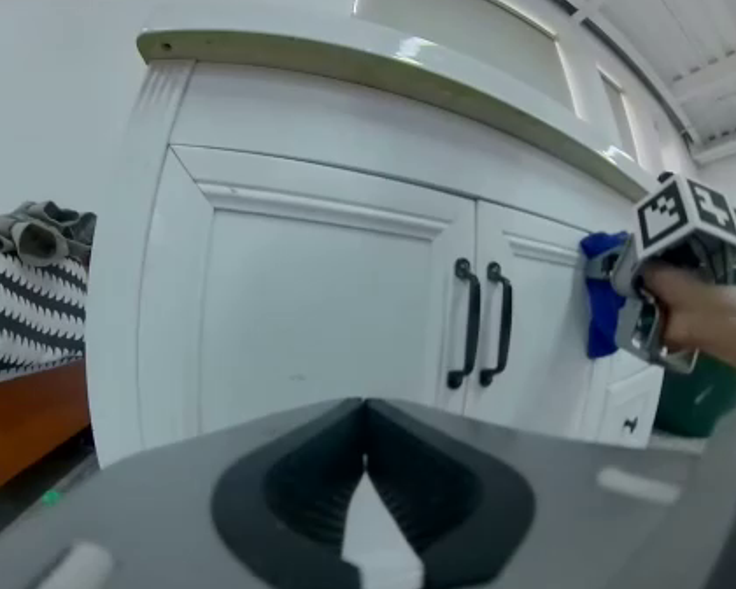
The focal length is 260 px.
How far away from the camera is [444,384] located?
243mm

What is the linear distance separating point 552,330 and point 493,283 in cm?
11.9

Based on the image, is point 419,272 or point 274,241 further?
point 419,272

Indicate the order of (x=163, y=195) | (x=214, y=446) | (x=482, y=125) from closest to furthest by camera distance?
(x=214, y=446) → (x=163, y=195) → (x=482, y=125)

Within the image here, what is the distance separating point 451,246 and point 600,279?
0.200 meters

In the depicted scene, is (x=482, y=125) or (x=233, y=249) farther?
(x=482, y=125)

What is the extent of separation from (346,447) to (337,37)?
0.281m

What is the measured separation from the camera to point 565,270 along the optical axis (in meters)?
0.295

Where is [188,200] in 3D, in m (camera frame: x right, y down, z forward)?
(-0.140, -0.071, 0.172)

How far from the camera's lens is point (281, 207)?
19.5 cm

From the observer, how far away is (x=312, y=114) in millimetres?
197

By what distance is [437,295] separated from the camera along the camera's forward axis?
23.9cm

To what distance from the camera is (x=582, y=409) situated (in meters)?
0.319

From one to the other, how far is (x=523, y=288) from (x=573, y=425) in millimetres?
239

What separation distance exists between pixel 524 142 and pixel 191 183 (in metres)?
0.363

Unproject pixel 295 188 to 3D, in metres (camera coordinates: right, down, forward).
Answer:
(-0.058, -0.085, 0.197)

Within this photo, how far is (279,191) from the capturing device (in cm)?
19.3

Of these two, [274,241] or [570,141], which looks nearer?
[274,241]

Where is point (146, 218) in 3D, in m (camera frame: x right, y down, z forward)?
(-0.172, -0.056, 0.161)

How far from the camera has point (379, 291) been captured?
0.735ft

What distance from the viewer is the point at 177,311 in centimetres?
17.4

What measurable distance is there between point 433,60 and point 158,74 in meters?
0.257

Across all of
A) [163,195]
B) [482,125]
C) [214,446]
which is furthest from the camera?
[482,125]
